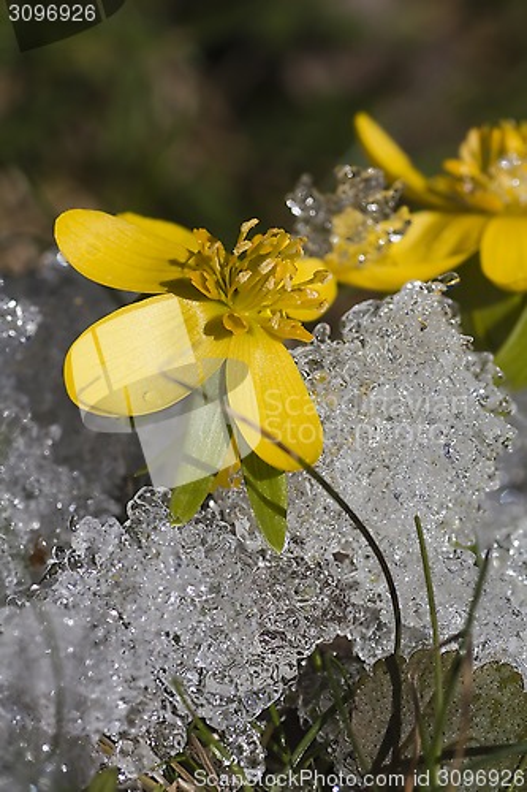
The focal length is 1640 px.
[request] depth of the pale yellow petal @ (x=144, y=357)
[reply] Around 6.0 inches
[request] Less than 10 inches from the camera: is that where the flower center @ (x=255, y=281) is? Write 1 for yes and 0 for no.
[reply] 1
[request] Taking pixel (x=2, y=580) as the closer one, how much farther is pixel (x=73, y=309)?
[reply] Around 1.4 inches
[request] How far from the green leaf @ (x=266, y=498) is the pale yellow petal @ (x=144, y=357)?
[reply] Around 0.7 inches
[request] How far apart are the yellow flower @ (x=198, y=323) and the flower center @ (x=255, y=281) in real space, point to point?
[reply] Around 0.3 inches
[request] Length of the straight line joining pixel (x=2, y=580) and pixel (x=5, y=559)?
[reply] Around 0.1 inches
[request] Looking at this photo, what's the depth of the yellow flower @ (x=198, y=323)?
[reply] Around 6.2 inches
